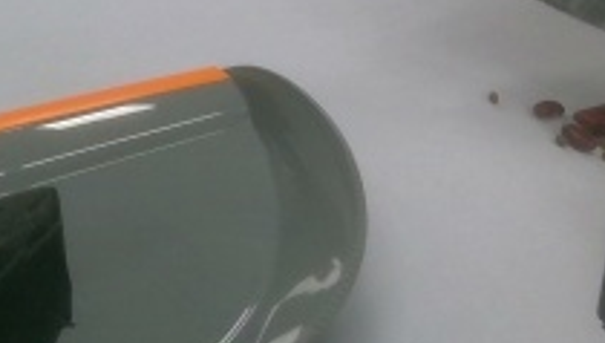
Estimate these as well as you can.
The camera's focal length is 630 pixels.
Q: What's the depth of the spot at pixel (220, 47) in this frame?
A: 28.9 cm.
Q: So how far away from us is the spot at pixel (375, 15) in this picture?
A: 33.5 cm.
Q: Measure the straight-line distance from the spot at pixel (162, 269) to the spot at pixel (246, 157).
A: 5.9 cm.
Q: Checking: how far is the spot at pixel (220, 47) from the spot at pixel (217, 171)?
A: 8.5 cm.
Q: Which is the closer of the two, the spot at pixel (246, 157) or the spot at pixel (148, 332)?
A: The spot at pixel (148, 332).
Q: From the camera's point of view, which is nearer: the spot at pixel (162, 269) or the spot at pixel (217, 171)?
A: The spot at pixel (162, 269).
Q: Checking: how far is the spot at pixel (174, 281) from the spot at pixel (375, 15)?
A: 20.2 cm.
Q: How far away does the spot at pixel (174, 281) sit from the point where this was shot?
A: 19.0 cm.
